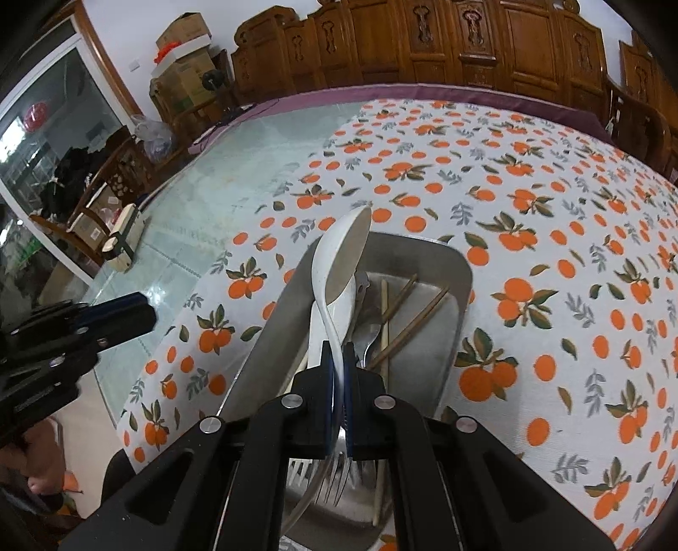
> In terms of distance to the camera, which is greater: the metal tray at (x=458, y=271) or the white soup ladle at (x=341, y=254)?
The metal tray
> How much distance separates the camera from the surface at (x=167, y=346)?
0.261 metres
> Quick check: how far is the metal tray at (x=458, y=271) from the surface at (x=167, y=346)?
0.315 metres
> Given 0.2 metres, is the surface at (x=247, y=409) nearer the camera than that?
Yes
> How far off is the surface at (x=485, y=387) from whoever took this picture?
0.154 metres
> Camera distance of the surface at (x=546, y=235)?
0.199 metres
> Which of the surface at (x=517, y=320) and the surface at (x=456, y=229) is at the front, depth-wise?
The surface at (x=517, y=320)
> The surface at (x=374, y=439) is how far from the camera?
0.066 metres
